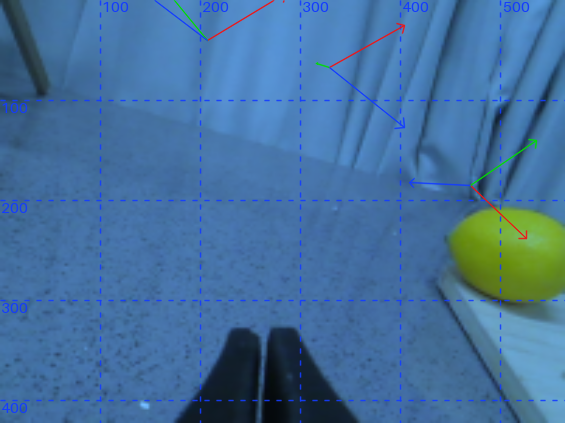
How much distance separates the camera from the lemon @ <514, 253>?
0.387 m

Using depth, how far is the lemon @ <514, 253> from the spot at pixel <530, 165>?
0.433 m

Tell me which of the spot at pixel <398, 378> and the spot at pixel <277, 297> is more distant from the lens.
the spot at pixel <277, 297>

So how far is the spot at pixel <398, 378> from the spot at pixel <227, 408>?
0.254 m

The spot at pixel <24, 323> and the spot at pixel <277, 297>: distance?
0.155 m

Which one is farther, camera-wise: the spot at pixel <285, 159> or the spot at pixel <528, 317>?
the spot at pixel <285, 159>

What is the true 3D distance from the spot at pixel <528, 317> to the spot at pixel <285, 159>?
0.383 m

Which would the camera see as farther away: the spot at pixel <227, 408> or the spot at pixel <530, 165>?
the spot at pixel <530, 165>

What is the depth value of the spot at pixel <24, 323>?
0.272 m

